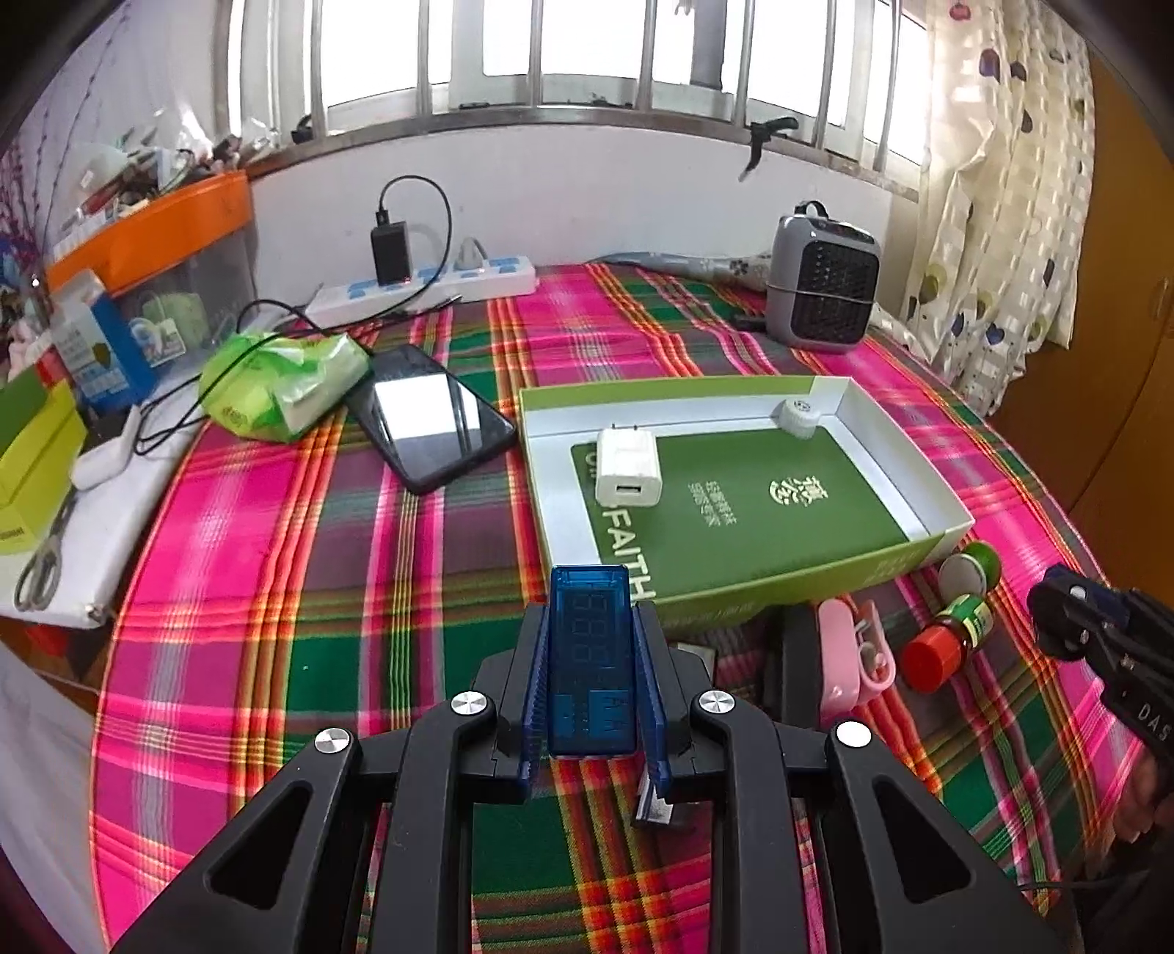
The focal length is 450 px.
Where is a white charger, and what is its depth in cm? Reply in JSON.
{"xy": [628, 466], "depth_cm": 22.3}
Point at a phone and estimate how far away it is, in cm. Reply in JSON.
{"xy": [432, 425], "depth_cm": 26.3}
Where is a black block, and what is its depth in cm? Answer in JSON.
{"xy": [796, 660], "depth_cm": 15.0}
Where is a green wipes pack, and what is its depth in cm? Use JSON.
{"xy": [282, 384], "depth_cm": 23.7}
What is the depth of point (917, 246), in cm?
47.7
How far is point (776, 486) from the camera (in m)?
0.246
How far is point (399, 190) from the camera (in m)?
0.431
